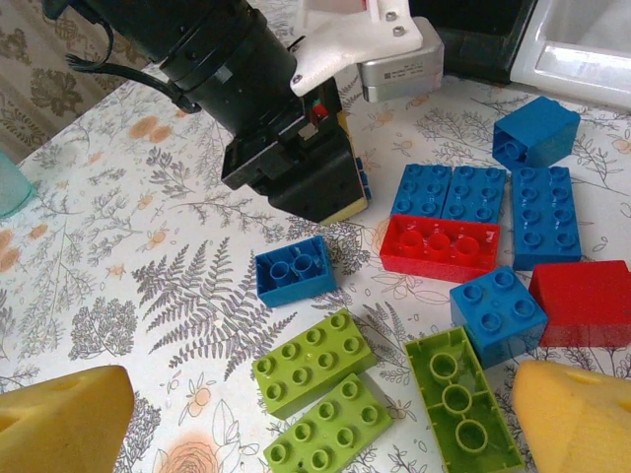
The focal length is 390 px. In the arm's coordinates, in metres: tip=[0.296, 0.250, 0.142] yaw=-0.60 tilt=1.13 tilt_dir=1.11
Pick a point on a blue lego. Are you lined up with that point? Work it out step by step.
Blue lego: at (505, 322)
Where the gripper would land if lowered vertically: (397, 460)
Error right in the image ≈ 0.061 m
Error up in the image ≈ 0.045 m
Image right, in the arm's axes = (cos(yaw), sin(yaw)) = (cos(-0.60), sin(-0.60)) = (0.825, -0.565)
Image up, in the arm's axes = (-sin(yaw), cos(yaw)) = (0.565, 0.825)
Move = error right × image right + error up × image up = 0.061 × (0.825, -0.565) + 0.045 × (0.565, 0.825) = (0.076, 0.003) m
New position = tip + move = (0.296, 0.250) + (0.076, 0.003) = (0.372, 0.253) m
Length of the move = √(0.076² + 0.003²) = 0.076 m
Lined up (within 0.02 m)? 0.076 ≥ 0.02, so no
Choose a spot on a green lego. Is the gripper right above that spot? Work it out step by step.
Green lego: at (474, 439)
Where the gripper would land if lowered vertically: (397, 460)
Error right in the image ≈ 0.037 m
Error up in the image ≈ 0.004 m
Image right, in the arm's axes = (cos(yaw), sin(yaw)) = (cos(-0.60), sin(-0.60)) = (0.825, -0.565)
Image up, in the arm's axes = (-sin(yaw), cos(yaw)) = (0.565, 0.825)
Move = error right × image right + error up × image up = 0.037 × (0.825, -0.565) + 0.004 × (0.565, 0.825) = (0.033, -0.018) m
New position = tip + move = (0.296, 0.250) + (0.033, -0.018) = (0.329, 0.232) m
Length of the move = √(0.033² + (-0.018)²) = 0.038 m
Lined up (within 0.02 m)? 0.038 ≥ 0.02, so no
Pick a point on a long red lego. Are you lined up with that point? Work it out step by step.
Long red lego: at (437, 248)
Where the gripper would land if lowered vertically: (397, 460)
Error right in the image ≈ 0.042 m
Error up in the image ≈ 0.106 m
Image right, in the arm's axes = (cos(yaw), sin(yaw)) = (cos(-0.60), sin(-0.60)) = (0.825, -0.565)
Image up, in the arm's axes = (-sin(yaw), cos(yaw)) = (0.565, 0.825)
Move = error right × image right + error up × image up = 0.042 × (0.825, -0.565) + 0.106 × (0.565, 0.825) = (0.095, 0.064) m
New position = tip + move = (0.296, 0.250) + (0.095, 0.064) = (0.391, 0.314) m
Length of the move = √(0.095² + 0.064²) = 0.115 m
Lined up (within 0.02 m)? 0.115 ≥ 0.02, so no
